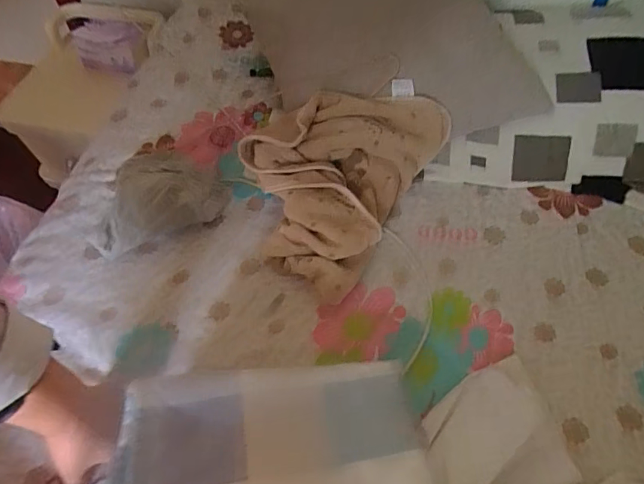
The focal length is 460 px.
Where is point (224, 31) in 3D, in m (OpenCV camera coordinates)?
(-0.184, -0.396, 0.860)

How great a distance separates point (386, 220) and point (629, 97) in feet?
1.36

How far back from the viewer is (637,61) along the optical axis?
2.254 feet

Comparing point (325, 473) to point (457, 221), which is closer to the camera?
point (325, 473)

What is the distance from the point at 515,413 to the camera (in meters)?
0.48

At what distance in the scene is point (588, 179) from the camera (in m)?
0.70

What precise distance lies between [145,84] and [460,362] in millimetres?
688

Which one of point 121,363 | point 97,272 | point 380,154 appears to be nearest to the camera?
point 121,363

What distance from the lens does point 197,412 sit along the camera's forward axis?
413 millimetres

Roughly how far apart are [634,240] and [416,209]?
0.30 meters

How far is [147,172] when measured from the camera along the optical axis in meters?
0.61

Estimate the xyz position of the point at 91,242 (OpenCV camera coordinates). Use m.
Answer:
(-0.301, 0.000, 0.596)

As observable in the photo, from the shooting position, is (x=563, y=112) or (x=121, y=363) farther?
(x=563, y=112)

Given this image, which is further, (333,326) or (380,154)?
(380,154)

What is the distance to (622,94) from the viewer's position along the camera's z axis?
688mm

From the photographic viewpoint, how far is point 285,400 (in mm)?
431

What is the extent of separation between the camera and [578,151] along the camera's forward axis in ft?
2.29

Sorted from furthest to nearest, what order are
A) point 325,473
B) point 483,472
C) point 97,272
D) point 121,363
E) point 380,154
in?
1. point 380,154
2. point 97,272
3. point 121,363
4. point 483,472
5. point 325,473

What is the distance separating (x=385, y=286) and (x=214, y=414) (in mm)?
273

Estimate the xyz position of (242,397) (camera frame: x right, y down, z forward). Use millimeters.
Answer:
(-75, 145, 427)

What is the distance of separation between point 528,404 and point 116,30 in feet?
3.31

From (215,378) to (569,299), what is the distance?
453 millimetres

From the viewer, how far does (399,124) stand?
63.8cm
